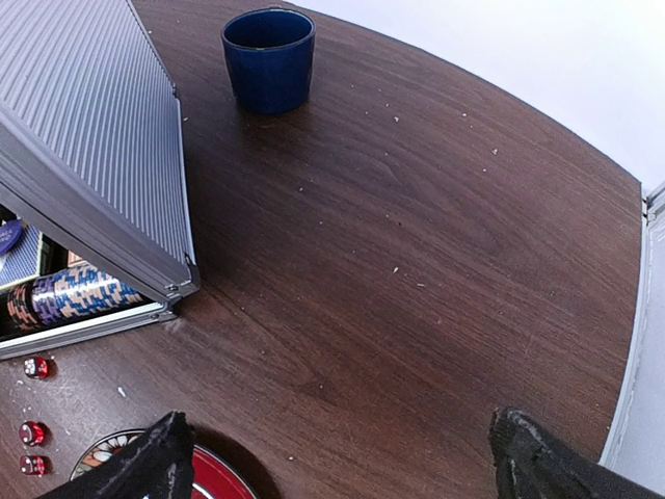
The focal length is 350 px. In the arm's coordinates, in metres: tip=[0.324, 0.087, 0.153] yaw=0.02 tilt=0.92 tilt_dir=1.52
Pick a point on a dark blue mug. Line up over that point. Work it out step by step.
Dark blue mug: at (281, 31)
Where the gripper would land: (325, 430)
Offset right in the image ≈ -0.053 m
Offset up in the image ≈ 0.355 m
Image right, in the arm's axes = (cos(yaw), sin(yaw)) = (cos(0.02), sin(0.02)) = (1.000, 0.020)
Image up, in the arm's axes = (-sin(yaw), cos(yaw)) = (-0.020, 1.000)
Move = offset right · image right + offset up · image up = -0.053 · (1.000, 0.020) + 0.355 · (-0.020, 1.000) = (-0.060, 0.354) m
Goal = tip + move = (0.324, 0.087) + (-0.060, 0.354) = (0.264, 0.441) m
Distance to move = √((-0.060)² + 0.354²) = 0.359 m
Lined up before the move (within 0.02 m)? 0.359 ≥ 0.02, so no
